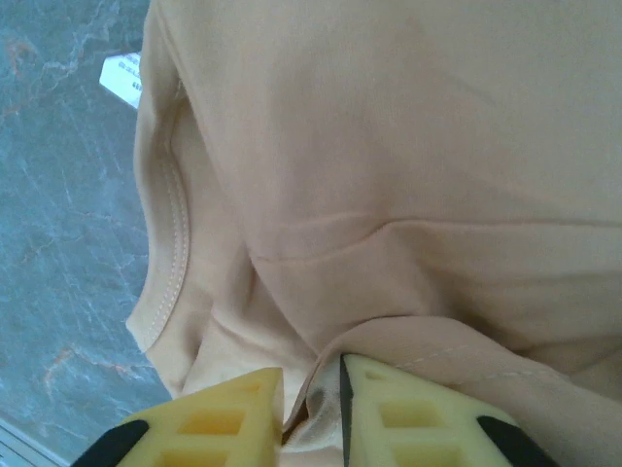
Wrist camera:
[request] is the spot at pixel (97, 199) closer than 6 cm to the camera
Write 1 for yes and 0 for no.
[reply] 0
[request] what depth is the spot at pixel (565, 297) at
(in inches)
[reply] 3.2 in
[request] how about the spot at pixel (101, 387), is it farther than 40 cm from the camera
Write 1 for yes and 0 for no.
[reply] 0
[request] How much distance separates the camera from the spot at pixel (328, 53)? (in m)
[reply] 0.083 m
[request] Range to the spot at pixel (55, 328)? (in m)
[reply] 0.214 m
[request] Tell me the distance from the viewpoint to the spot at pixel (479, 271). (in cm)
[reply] 8.5 cm
